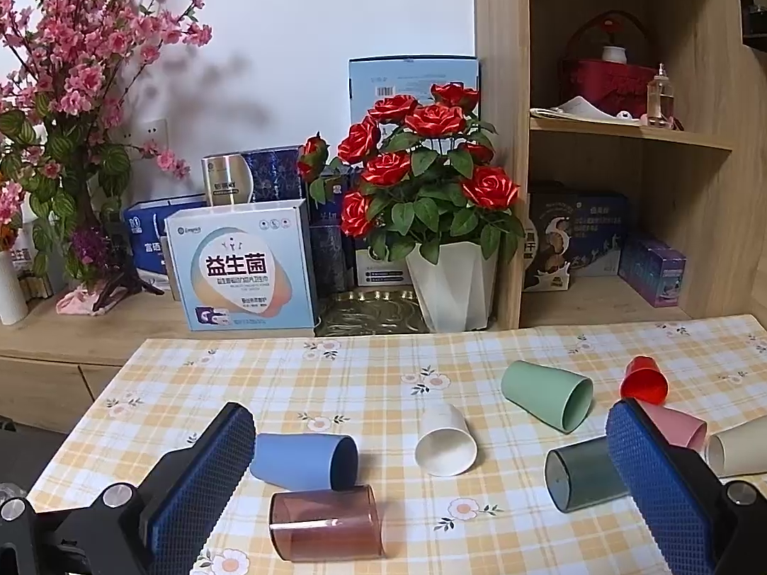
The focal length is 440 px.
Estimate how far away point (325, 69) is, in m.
0.889
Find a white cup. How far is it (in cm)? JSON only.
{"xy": [445, 451], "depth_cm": 43.6}
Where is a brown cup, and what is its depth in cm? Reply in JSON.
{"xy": [311, 525], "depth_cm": 31.5}
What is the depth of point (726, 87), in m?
0.610
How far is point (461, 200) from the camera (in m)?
0.614
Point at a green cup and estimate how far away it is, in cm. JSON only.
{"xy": [559, 396], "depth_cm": 47.5}
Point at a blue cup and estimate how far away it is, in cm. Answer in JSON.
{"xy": [287, 461], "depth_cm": 38.5}
